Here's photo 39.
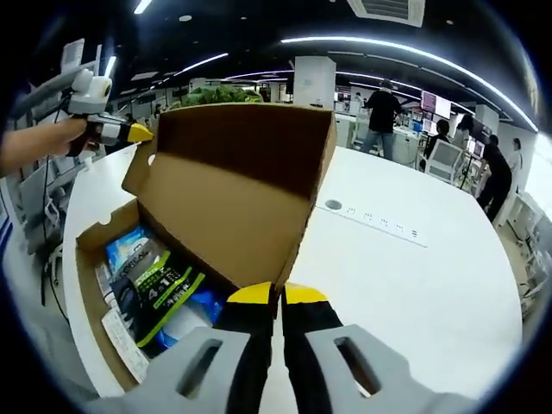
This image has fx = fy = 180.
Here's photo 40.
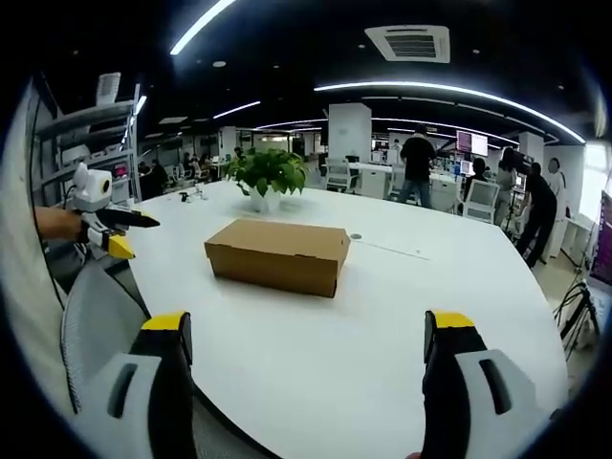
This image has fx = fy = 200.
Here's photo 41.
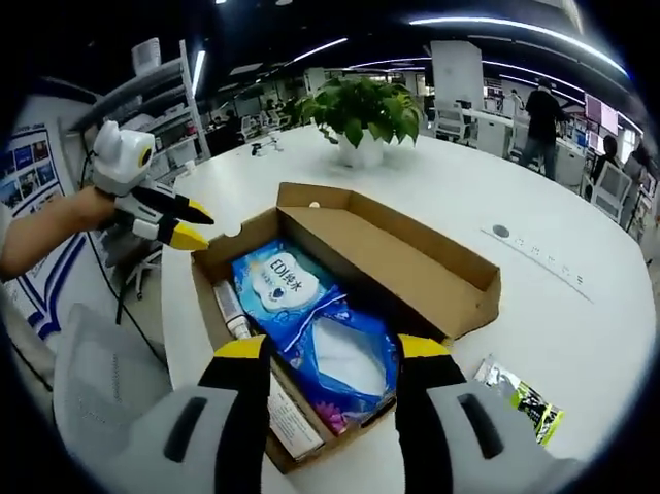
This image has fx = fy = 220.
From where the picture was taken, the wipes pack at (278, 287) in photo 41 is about 26.7 cm away.
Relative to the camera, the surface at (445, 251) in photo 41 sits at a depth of 27.8 cm.
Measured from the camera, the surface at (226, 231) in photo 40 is 46.6 cm away.
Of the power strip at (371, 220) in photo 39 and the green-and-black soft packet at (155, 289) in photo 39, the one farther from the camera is the power strip.
